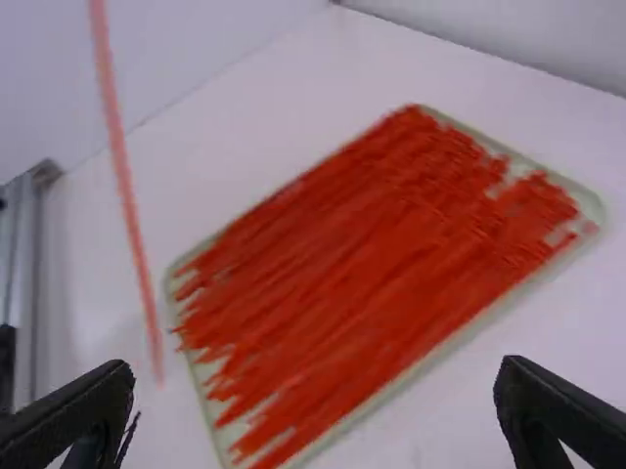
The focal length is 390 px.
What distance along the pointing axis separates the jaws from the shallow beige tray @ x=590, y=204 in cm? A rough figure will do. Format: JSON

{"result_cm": 23}

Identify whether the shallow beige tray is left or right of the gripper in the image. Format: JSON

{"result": "right"}

